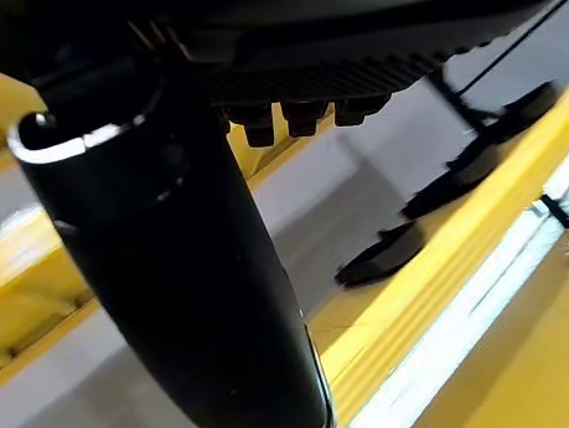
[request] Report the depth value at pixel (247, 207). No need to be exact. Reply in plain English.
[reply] The camera's distance to pixel (247, 207) comes out to 63 millimeters.
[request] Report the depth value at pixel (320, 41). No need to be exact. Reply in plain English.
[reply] The camera's distance to pixel (320, 41) comes out to 54 millimeters.
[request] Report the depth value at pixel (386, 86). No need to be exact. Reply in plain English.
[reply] The camera's distance to pixel (386, 86) comes out to 69 millimeters.
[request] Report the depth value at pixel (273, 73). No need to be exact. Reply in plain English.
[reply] The camera's distance to pixel (273, 73) comes out to 62 millimeters.
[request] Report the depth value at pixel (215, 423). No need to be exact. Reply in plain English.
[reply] The camera's distance to pixel (215, 423) comes out to 76 millimeters.
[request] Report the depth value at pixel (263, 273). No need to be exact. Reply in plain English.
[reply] The camera's distance to pixel (263, 273) comes out to 64 millimeters.
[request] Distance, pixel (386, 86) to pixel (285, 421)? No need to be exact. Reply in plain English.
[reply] Pixel (386, 86) and pixel (285, 421) sit about 71 millimeters from each other.
